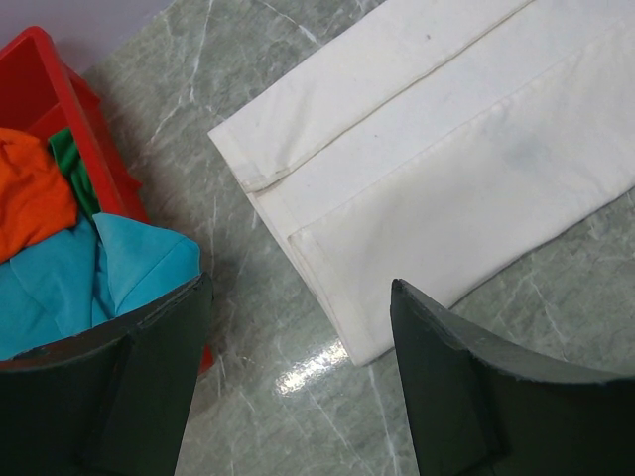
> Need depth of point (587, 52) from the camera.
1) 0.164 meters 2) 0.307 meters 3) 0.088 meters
2)
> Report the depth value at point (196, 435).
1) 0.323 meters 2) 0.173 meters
1)
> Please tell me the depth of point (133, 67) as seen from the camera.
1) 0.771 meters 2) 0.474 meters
2)
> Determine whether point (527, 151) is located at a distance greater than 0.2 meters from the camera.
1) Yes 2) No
1)
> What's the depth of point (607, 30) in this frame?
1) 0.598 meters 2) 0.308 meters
2)
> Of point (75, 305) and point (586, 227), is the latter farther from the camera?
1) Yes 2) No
2)
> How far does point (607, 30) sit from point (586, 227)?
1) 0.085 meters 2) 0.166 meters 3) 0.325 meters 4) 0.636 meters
2)
